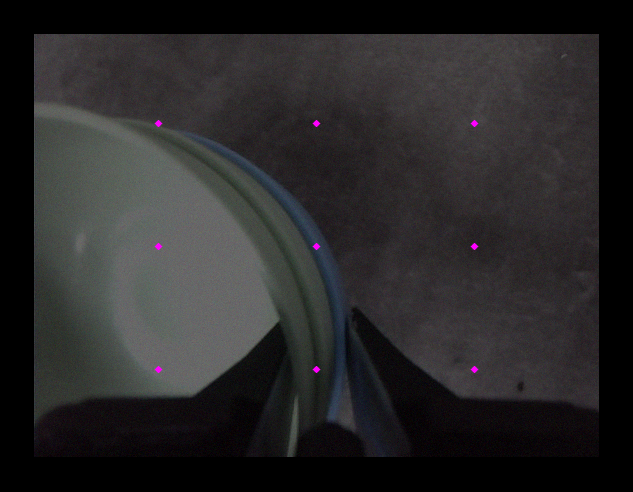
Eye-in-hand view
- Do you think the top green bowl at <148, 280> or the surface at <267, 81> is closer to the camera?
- The top green bowl at <148, 280>.
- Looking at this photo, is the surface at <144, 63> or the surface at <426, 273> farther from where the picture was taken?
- The surface at <144, 63>.
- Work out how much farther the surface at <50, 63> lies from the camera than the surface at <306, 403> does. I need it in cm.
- About 13.8 centimetres.
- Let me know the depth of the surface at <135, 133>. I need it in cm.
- About 9.9 centimetres.
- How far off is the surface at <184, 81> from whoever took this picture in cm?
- About 20.5 centimetres.
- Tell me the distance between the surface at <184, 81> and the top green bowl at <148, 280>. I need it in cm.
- About 10.8 centimetres.
